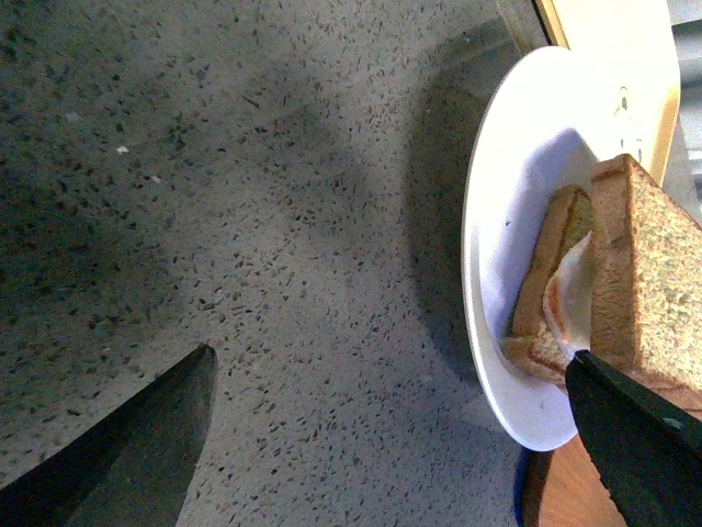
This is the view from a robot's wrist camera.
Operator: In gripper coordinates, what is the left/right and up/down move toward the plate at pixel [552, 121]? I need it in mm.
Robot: right: 99 mm, up: 22 mm
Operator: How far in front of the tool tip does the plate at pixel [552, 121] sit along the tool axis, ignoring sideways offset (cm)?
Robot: about 16.2 cm
